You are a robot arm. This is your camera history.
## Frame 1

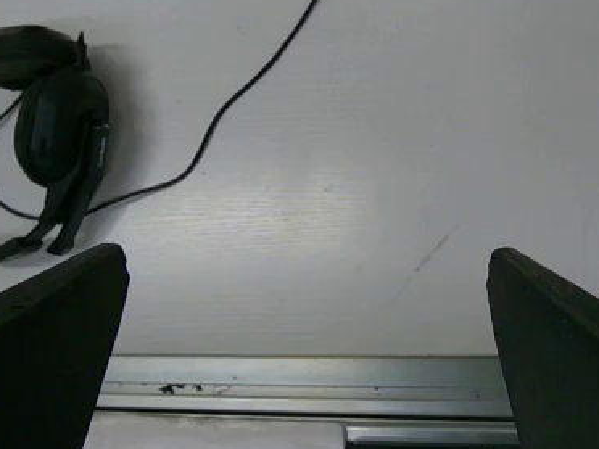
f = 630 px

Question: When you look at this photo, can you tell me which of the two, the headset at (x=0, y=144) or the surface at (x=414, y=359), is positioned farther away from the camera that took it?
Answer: the headset at (x=0, y=144)

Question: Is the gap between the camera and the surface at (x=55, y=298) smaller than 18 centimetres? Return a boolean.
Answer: true

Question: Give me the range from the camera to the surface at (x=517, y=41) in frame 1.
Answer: 43.2 centimetres

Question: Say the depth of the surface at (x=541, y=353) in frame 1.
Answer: 11.1 centimetres

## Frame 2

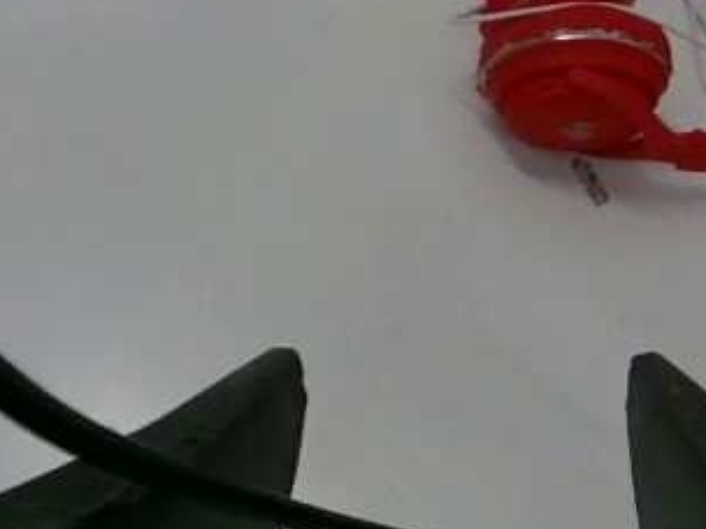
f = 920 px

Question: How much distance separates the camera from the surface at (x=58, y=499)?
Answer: 9.0 centimetres

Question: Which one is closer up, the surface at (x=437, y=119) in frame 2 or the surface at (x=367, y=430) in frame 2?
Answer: the surface at (x=367, y=430) in frame 2

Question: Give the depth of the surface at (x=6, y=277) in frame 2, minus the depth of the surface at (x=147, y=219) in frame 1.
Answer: -6.7 centimetres

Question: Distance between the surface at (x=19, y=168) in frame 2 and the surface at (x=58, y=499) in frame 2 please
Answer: 40.2 centimetres

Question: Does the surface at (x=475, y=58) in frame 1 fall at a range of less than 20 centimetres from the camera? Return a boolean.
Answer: false

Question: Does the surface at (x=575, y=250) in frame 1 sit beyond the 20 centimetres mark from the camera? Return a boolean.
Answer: true

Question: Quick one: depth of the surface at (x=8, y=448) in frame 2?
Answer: 39.1 centimetres

